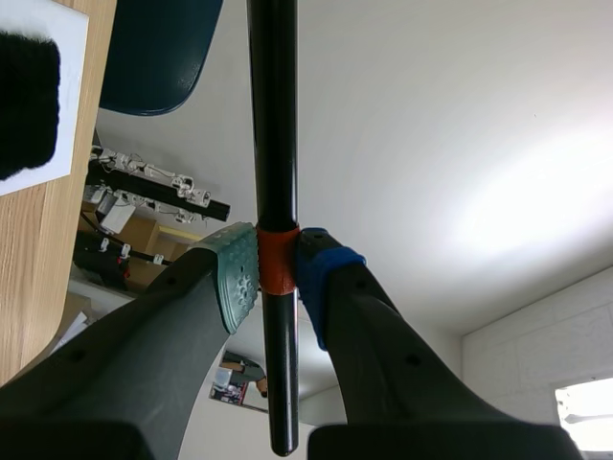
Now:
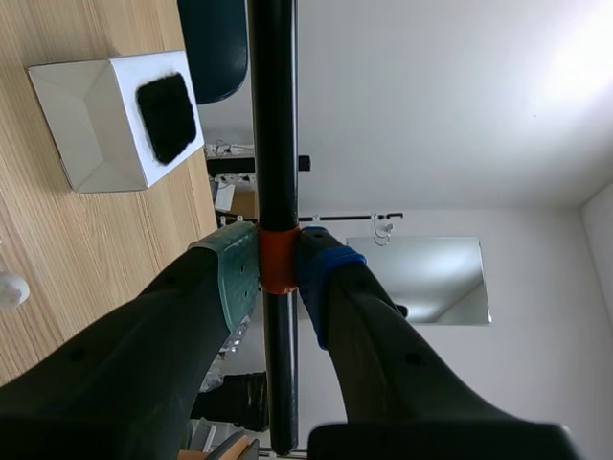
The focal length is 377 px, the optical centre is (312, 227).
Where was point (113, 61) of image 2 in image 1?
out of view
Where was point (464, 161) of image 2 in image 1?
[378, 263]
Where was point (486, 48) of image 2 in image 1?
[432, 169]
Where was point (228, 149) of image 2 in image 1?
[142, 168]
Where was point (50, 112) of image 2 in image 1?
out of view
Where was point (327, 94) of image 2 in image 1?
hidden
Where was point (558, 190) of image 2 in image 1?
[451, 315]
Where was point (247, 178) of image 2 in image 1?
[153, 205]
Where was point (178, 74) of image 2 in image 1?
[51, 45]
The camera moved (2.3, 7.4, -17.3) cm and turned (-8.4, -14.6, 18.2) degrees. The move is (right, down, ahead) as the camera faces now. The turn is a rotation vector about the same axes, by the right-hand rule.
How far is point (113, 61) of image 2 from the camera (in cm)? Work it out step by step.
Match in image 1: out of view, so can't triangulate
Depth ≈ 29.6 cm
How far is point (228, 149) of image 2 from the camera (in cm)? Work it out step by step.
Match in image 1: (142, 168)
Lens distortion: small
Without the rotation = (142, 168) rotated by (8.4, 14.6, -18.2) degrees = (226, 157)
Disparity in y = 157 - 149 = 8 px, too small to triangulate
Depth ≈ 201.5 cm
